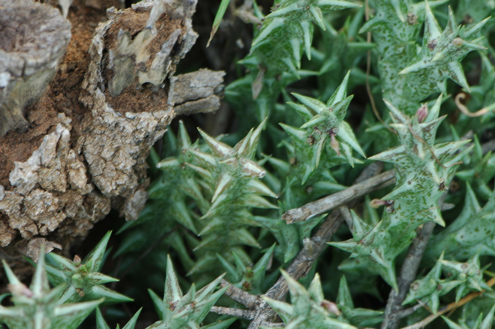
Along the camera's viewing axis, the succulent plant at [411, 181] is 34.4 centimeters out.
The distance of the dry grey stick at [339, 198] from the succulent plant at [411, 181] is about 5.5 centimeters.
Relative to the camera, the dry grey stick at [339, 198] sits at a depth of 38.6 centimeters.
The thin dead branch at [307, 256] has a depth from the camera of 37.8 centimeters.
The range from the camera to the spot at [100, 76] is 34.9 centimeters.
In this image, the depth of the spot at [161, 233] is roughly 42.9 centimeters.
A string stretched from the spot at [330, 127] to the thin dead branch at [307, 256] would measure 8.6 centimeters.
